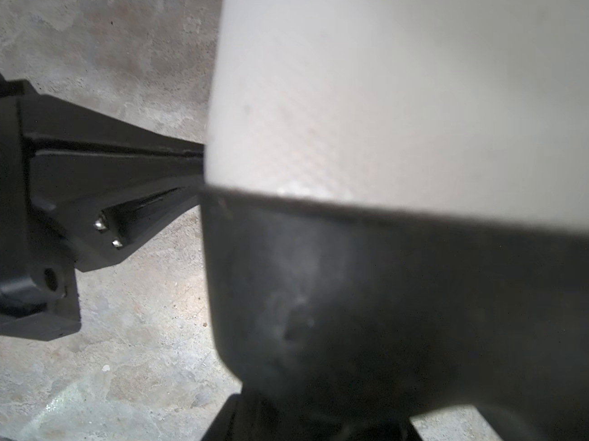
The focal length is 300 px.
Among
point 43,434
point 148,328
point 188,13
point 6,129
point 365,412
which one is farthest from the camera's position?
point 43,434

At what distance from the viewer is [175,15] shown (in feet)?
0.857

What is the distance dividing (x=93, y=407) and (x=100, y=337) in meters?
0.079

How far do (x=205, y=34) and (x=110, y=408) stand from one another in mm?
355

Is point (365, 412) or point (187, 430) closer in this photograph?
point (365, 412)

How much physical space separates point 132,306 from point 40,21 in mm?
246

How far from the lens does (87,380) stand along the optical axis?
318 millimetres

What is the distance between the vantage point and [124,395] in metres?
0.315

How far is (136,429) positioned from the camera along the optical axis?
1.045 ft

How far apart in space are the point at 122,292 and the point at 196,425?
0.149m

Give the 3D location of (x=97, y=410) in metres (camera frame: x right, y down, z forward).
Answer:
(-0.209, 0.189, 0.322)

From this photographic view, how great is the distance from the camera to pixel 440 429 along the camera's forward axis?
276 mm

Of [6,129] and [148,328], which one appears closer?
[6,129]

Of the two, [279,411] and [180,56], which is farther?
[180,56]

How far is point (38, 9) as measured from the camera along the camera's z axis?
0.275 meters

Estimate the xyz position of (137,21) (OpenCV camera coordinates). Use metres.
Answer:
(-0.130, -0.154, 0.266)

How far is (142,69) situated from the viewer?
270mm

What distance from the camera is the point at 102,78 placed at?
27.6 centimetres

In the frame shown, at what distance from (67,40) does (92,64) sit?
0.028 m

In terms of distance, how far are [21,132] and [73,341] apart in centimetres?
28.1

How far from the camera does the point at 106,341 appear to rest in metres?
0.309

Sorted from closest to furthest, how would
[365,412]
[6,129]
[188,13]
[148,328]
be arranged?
[365,412] < [6,129] < [188,13] < [148,328]

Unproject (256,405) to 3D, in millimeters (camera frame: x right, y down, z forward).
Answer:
(-8, 37, 63)
